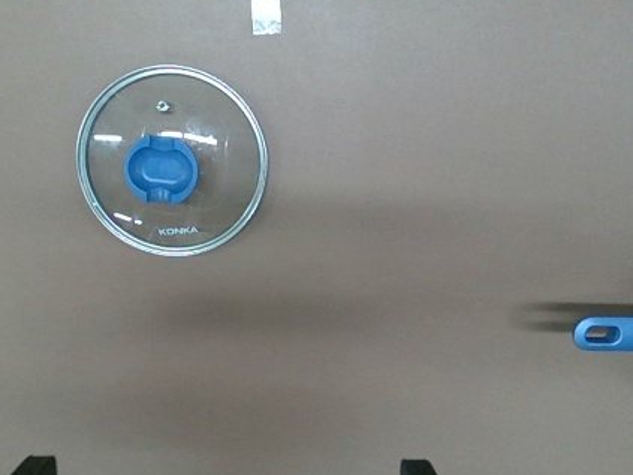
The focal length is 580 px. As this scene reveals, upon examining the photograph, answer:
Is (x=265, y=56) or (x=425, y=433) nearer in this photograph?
(x=265, y=56)

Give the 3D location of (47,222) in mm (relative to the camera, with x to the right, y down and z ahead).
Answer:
(-254, -14, 526)

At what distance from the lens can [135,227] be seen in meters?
0.53

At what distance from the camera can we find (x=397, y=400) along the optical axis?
59.4 centimetres

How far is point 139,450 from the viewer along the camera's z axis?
23.18 inches

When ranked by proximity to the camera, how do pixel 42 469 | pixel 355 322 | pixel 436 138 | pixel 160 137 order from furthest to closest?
pixel 355 322 → pixel 436 138 → pixel 160 137 → pixel 42 469

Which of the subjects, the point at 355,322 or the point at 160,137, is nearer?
the point at 160,137

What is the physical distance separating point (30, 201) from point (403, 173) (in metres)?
0.35

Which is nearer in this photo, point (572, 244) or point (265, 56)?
point (265, 56)

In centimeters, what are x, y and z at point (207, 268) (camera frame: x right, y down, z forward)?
(-10.5, 3.0, 54.8)

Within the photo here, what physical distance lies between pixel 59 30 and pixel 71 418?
37.8 cm

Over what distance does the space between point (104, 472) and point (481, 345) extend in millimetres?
413

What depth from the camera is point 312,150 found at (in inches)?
20.79

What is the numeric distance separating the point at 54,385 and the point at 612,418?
573 millimetres

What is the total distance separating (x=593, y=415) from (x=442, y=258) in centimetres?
23.7

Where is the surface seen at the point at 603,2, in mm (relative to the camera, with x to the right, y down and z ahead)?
(242, -199, 515)

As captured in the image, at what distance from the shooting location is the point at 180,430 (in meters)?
0.59

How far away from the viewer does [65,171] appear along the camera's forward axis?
0.52 metres

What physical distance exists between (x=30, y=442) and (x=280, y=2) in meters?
0.50

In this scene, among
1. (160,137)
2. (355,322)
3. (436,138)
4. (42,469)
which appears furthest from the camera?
(355,322)

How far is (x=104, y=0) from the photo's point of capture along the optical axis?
1.589 ft

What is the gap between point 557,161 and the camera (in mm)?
546

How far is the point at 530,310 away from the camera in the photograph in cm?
57.9
